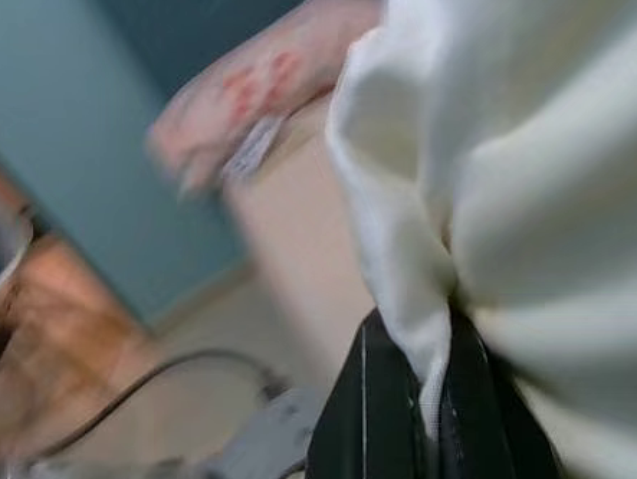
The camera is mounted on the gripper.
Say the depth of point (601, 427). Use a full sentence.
The estimated depth of point (601, 427) from the camera is 7.3 cm.
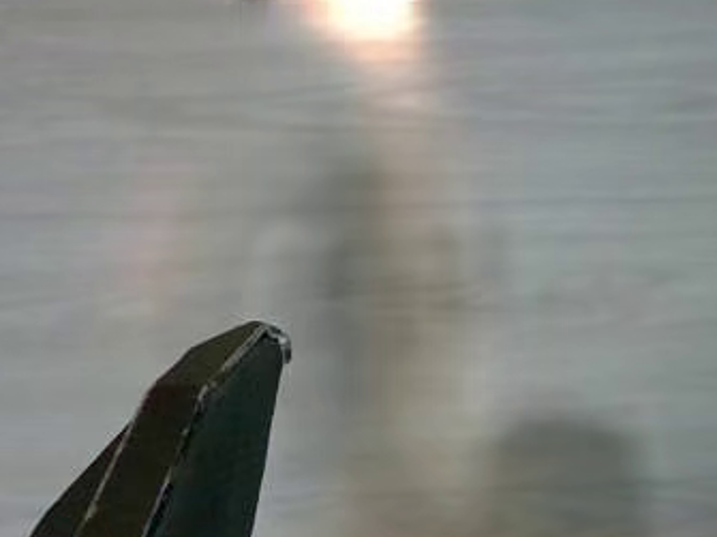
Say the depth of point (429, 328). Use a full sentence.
The estimated depth of point (429, 328) from the camera is 54.9 cm.
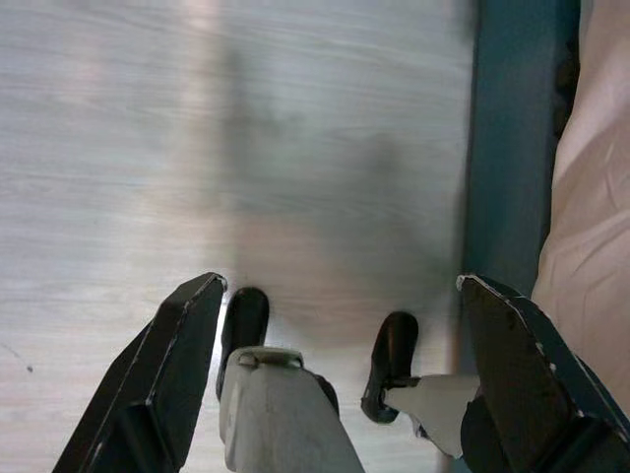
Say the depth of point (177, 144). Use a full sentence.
The estimated depth of point (177, 144) from the camera is 59.8 cm.
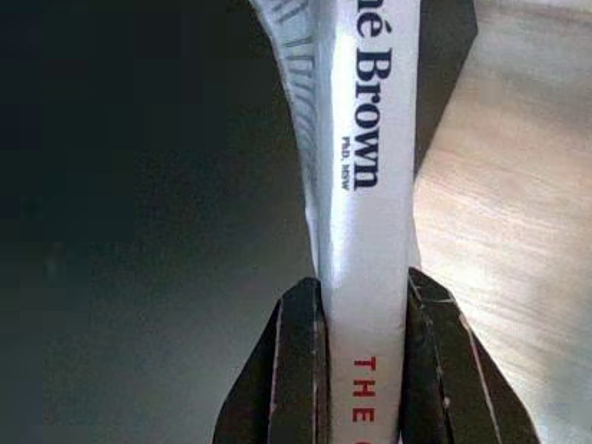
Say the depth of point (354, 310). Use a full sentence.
The estimated depth of point (354, 310) from the camera is 8.4 cm.
